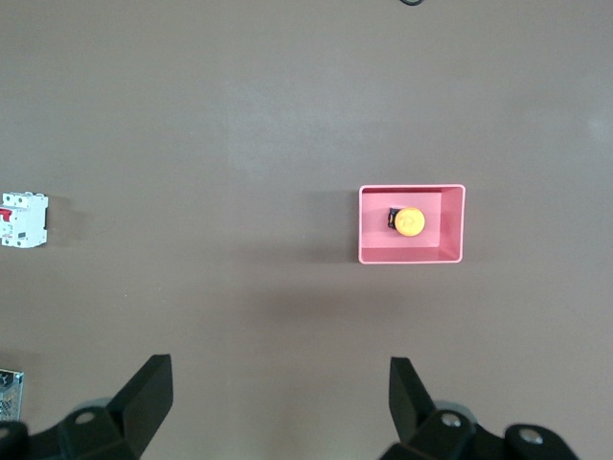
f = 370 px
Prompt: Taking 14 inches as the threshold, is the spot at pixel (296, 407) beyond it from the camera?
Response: yes

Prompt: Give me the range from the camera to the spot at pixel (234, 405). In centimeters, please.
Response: Approximately 62.2 centimeters.

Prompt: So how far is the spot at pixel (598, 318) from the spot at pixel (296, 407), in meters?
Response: That's roughly 0.517 meters.

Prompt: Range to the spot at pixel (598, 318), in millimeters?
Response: It's roughly 598 millimeters from the lens.

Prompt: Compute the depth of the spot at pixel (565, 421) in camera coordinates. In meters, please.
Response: Depth: 0.623 meters.

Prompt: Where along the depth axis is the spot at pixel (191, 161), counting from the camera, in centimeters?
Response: 56.7 centimeters or so.

